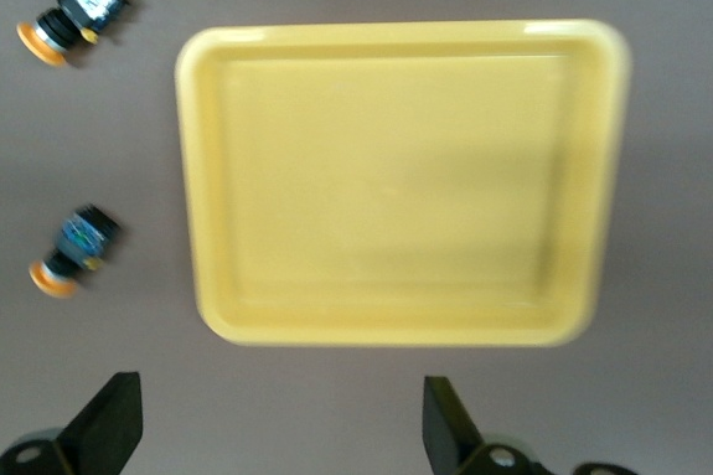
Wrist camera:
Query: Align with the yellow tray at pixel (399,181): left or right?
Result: right
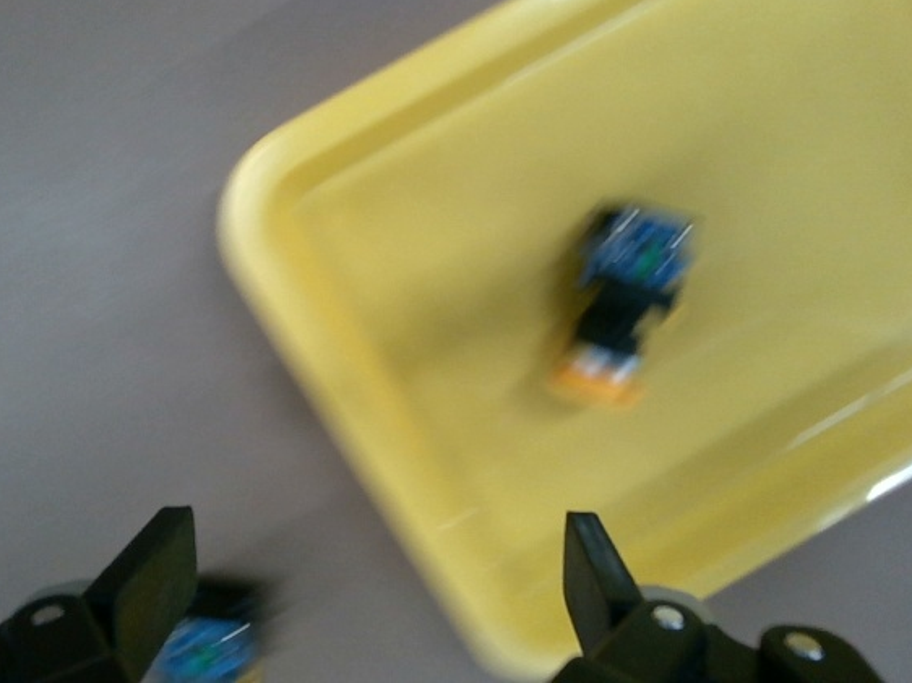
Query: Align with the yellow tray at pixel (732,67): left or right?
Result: right
